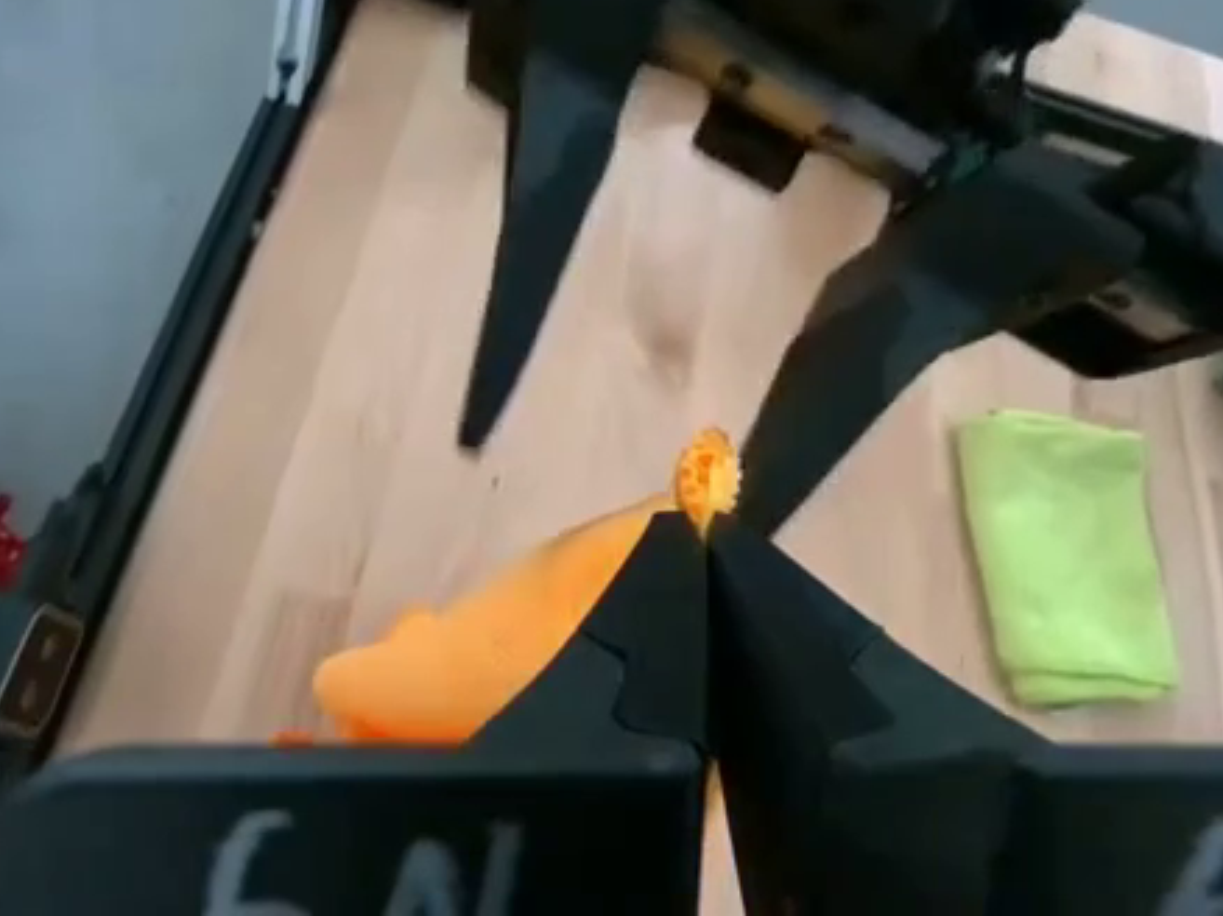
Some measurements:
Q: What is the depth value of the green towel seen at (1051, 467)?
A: approx. 501 mm
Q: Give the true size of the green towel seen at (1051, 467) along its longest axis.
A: approx. 157 mm
